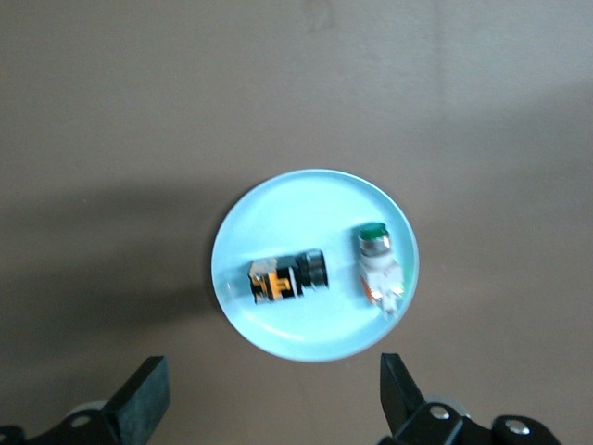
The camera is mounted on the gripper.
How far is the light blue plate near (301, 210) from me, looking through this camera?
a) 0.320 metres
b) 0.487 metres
a)
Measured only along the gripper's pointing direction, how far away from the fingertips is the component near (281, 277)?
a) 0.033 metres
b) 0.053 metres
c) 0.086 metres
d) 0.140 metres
d)
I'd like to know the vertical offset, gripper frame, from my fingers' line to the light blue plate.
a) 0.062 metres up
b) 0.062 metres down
a)
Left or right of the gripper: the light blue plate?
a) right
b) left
a)
